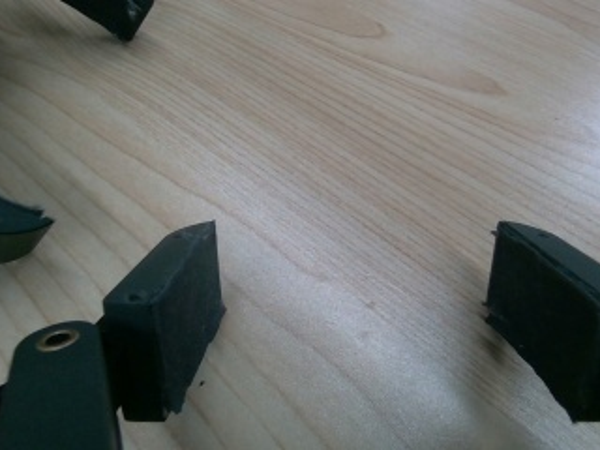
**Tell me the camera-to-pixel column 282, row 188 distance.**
123 mm.

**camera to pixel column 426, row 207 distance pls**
117 mm.

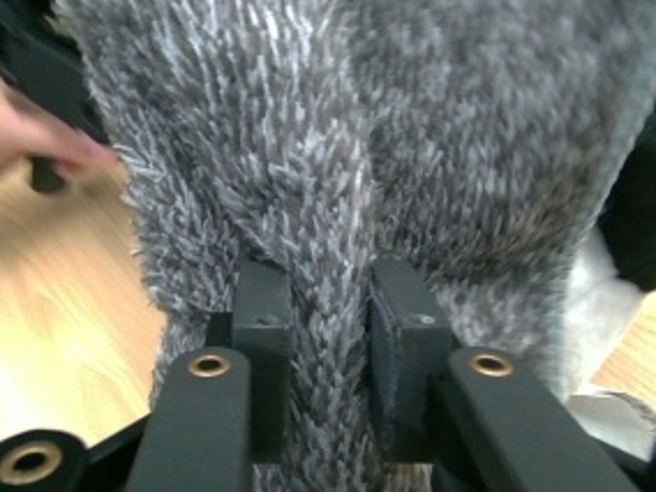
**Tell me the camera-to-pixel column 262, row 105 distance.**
85 mm.

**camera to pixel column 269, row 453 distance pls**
77 mm.

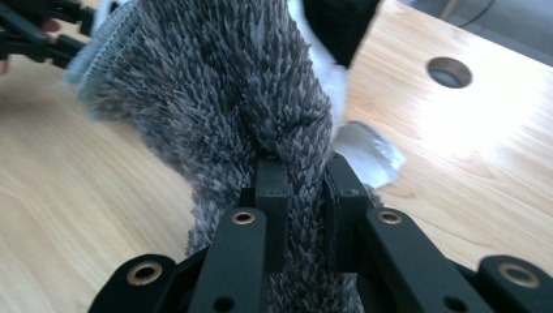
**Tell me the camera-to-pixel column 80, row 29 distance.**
254 mm.

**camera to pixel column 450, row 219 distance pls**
226 mm.

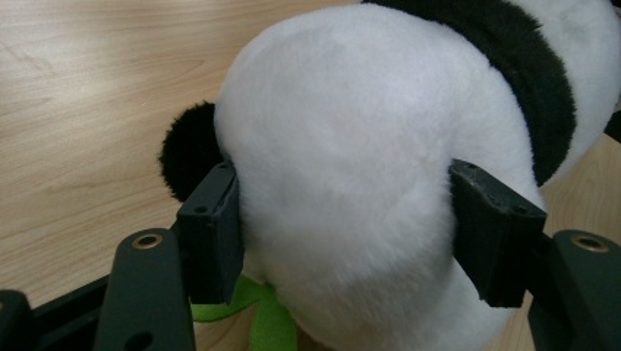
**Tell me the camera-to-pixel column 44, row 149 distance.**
152 mm.

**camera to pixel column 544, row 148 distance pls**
101 mm.

